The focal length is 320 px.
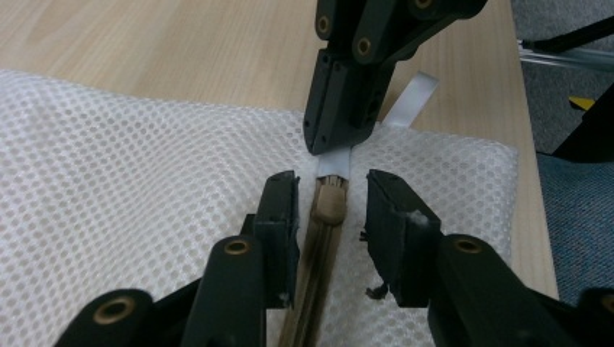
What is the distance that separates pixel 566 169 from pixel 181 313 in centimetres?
20.9

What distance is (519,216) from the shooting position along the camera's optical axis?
0.124 meters

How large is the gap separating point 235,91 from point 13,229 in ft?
0.337

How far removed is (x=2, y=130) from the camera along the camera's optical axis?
12.8 centimetres

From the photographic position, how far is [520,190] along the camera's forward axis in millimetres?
130

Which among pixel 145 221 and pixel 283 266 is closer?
pixel 283 266

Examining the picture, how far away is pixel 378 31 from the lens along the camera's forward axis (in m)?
0.088

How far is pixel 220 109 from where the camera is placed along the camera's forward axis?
0.472ft

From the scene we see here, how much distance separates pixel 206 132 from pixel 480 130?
0.124 m

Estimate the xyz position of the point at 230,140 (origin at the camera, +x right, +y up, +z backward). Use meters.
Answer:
(-0.033, 0.014, -0.135)

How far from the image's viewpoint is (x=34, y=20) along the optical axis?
17.1cm

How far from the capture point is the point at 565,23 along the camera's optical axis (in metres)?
1.053

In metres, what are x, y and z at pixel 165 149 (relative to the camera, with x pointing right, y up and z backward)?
(-0.060, 0.010, -0.134)

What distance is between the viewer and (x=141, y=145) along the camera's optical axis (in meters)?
0.134

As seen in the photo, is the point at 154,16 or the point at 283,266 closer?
the point at 283,266

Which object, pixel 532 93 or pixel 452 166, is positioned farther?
pixel 532 93

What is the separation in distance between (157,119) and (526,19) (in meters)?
1.326
